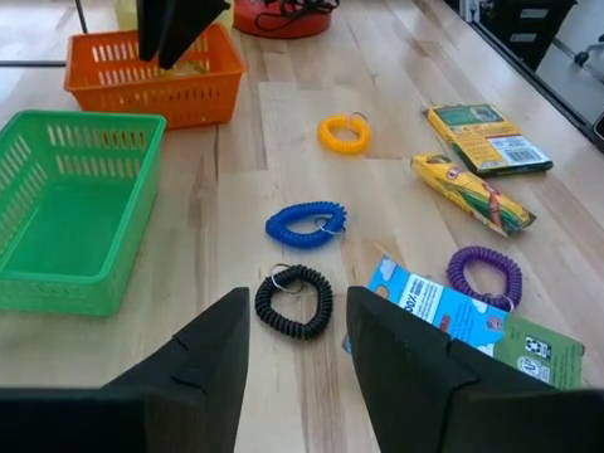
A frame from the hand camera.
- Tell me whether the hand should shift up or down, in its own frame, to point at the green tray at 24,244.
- down
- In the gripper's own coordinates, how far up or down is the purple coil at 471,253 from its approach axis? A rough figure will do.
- down 6 cm
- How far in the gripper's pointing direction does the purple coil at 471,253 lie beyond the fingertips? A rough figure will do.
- about 17 cm
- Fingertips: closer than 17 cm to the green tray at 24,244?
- no
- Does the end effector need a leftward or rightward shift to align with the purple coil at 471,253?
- right
